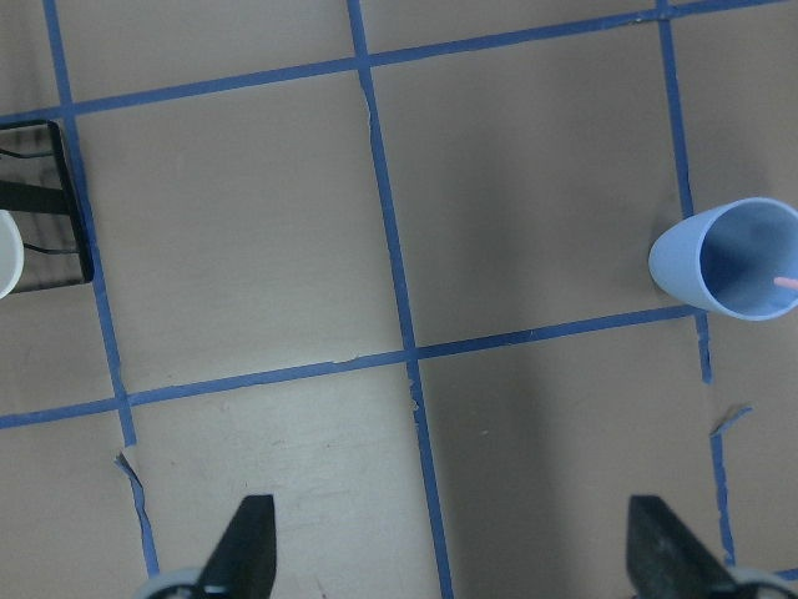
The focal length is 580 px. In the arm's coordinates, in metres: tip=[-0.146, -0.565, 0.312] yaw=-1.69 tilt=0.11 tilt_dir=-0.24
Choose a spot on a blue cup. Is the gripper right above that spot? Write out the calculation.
Blue cup: pixel (718, 261)
Where the gripper would land: (416, 367)
Gap right in the picture ≈ 0.248 m
Gap up in the picture ≈ 0.082 m
Picture right, in the arm's axes = (cos(yaw), sin(yaw)) = (cos(-1.69), sin(-1.69)) = (-0.119, -0.993)
Picture up, in the arm's axes = (-sin(yaw), cos(yaw)) = (0.993, -0.119)
Move = gap right × picture right + gap up × picture up = 0.248 × (-0.119, -0.993) + 0.082 × (0.993, -0.119) = (0.052, -0.256) m
New position = tip + move = (-0.146, -0.565) + (0.052, -0.256) = (-0.094, -0.821) m
Length of the move = √(0.052² + (-0.256)²) = 0.261 m
Lined up (within 0.02 m)? 0.261 ≥ 0.02, so no
